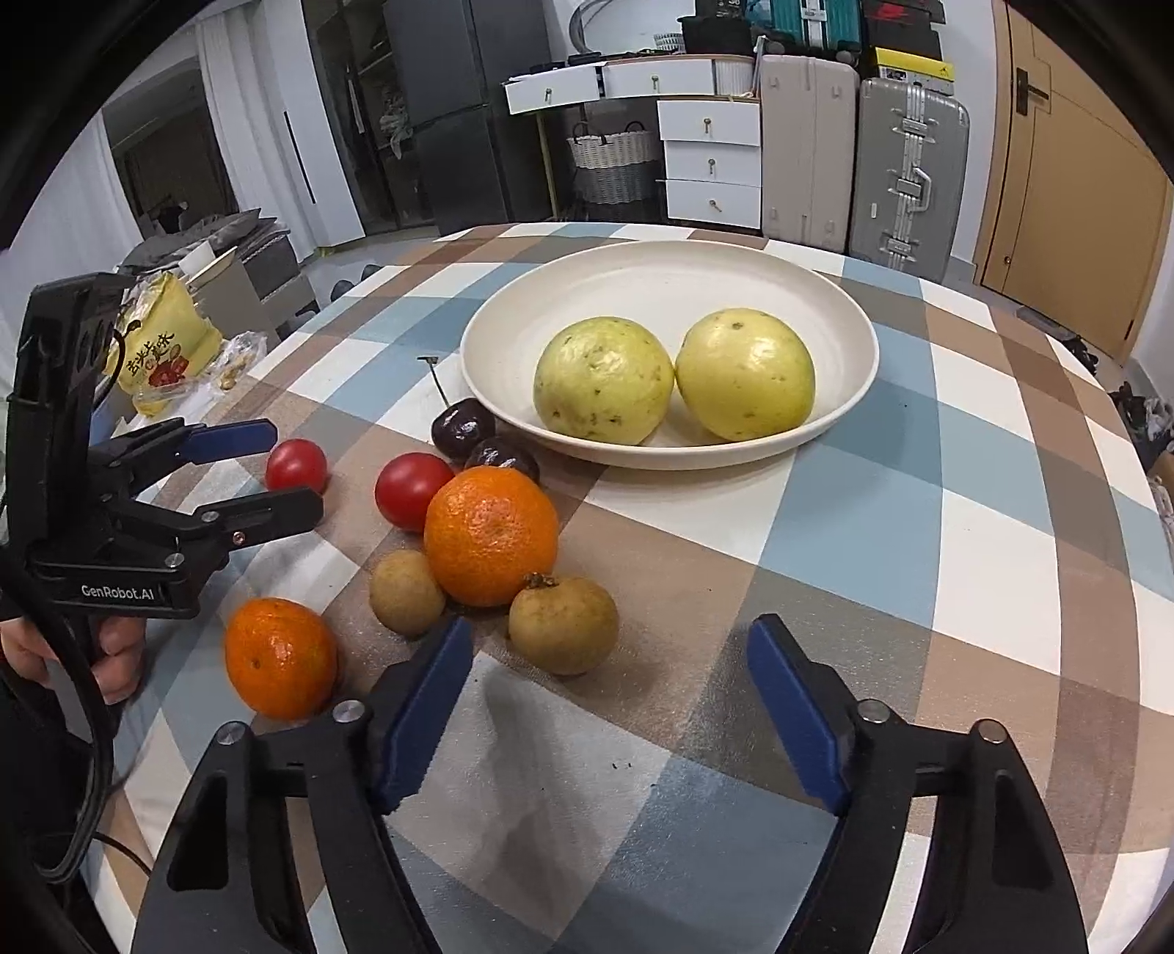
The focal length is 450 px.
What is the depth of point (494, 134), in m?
1.502
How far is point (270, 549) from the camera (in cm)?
19.3
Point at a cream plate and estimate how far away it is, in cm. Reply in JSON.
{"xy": [661, 272], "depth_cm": 29.3}
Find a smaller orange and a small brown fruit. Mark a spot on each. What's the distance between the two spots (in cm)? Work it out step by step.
Smaller orange: at (281, 657), depth ≈ 11.7 cm
Small brown fruit: at (563, 624), depth ≈ 12.6 cm
Difference in the image plane ≈ 10.0 cm
Depth difference = 12.6 - 11.7 = 0.9 cm
Straight-line distance = √(difference in the image plane² + depth difference²) = √(10.0² + 0.9²) = 10.0 cm
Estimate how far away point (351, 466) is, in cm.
22.3
